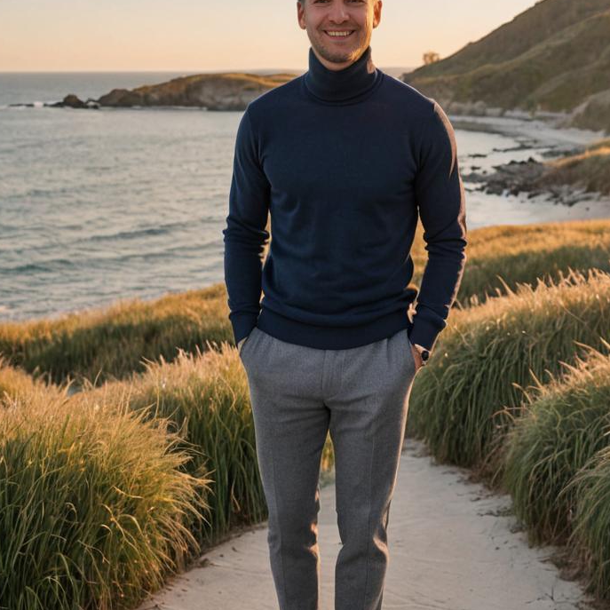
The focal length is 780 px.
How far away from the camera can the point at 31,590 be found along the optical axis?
320cm

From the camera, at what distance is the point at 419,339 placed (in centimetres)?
272

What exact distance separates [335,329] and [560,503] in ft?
8.29

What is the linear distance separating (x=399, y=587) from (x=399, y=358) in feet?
6.56

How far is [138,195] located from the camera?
45.5 metres

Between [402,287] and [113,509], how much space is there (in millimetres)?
1856

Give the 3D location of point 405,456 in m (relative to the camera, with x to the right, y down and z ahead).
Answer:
(0.78, 1.19, 6.12)

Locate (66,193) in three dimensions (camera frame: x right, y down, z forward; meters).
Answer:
(-14.11, -6.60, 45.81)

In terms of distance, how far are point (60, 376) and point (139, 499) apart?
831cm

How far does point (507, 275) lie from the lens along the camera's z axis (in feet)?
39.3

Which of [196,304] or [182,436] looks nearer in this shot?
[182,436]

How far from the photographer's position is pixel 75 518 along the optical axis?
350 cm

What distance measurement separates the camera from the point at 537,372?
597cm

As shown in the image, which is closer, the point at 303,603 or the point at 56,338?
the point at 303,603

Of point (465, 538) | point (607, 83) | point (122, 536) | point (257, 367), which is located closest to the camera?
point (257, 367)

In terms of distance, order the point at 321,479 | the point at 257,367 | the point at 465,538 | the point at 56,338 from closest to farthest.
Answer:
the point at 257,367, the point at 465,538, the point at 321,479, the point at 56,338

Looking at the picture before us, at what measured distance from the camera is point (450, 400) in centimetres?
590

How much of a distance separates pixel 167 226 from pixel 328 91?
1329 inches

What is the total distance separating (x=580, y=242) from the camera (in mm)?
12641

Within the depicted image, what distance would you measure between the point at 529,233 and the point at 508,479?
13.4 meters

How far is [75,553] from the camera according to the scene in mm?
3432

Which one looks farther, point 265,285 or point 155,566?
point 155,566

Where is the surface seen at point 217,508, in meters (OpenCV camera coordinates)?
(-0.55, 1.28, 4.83)
